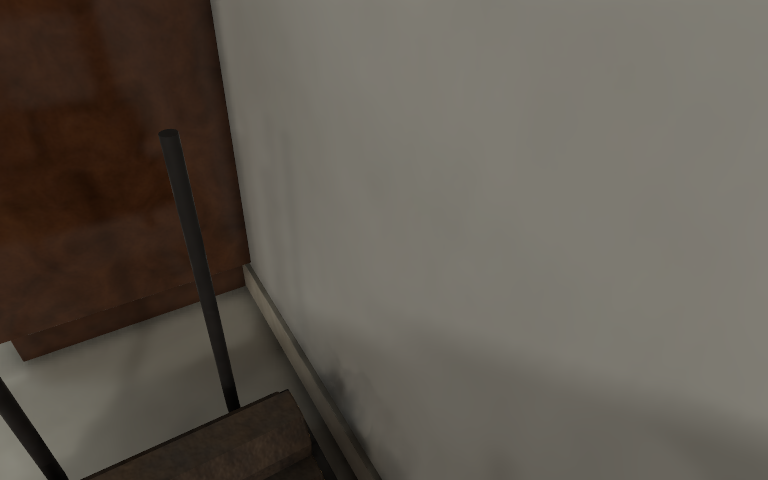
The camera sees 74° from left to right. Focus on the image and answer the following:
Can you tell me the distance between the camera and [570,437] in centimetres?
30.6

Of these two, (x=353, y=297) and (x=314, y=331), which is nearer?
(x=353, y=297)

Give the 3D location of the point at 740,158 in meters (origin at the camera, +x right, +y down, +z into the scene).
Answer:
(0.126, -0.029, 0.180)

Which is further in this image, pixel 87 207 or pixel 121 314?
pixel 121 314

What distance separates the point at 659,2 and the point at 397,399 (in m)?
0.435

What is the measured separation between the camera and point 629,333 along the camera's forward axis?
0.245 metres

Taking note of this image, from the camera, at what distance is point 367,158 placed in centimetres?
42.7

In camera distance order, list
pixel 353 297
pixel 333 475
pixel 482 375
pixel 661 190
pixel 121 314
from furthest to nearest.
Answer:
1. pixel 121 314
2. pixel 333 475
3. pixel 353 297
4. pixel 482 375
5. pixel 661 190

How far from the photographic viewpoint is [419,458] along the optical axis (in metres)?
0.526

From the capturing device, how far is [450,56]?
29.7cm

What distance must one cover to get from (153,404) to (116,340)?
170 millimetres

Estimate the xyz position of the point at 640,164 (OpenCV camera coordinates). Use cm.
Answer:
(10.8, -3.2, 21.4)

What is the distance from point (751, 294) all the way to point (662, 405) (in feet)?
0.253

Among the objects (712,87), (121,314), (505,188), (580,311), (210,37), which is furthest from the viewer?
(121,314)

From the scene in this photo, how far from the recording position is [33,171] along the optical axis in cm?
68.4

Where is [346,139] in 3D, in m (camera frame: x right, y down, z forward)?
(-0.033, -0.089, 0.451)

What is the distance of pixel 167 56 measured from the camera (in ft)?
2.276

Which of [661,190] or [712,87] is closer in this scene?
[712,87]

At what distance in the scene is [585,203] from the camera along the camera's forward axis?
0.802ft

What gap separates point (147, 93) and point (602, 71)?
2.164ft

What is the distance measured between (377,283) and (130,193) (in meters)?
0.486

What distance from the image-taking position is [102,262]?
0.807m

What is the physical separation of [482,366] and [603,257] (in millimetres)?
153
